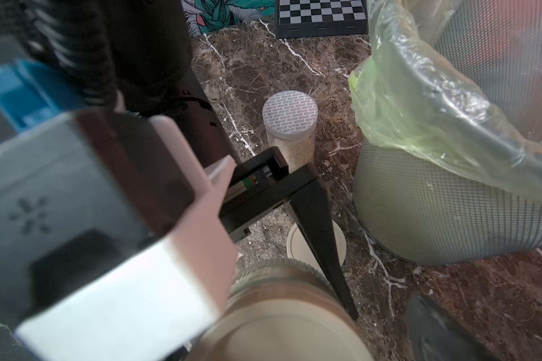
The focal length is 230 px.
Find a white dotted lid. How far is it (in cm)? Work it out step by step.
Location: (290, 111)
Endpoints: (262, 111), (316, 118)
Size in the image = √((316 - 262)² + (118 - 111)²) = 54 px
Real size ≈ 8.2 cm
Depth = focal length · real size / size in the image = 230 · 8.2 / 54 = 34.9 cm
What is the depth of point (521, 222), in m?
0.166
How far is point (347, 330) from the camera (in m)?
0.087
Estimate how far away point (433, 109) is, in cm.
12.7
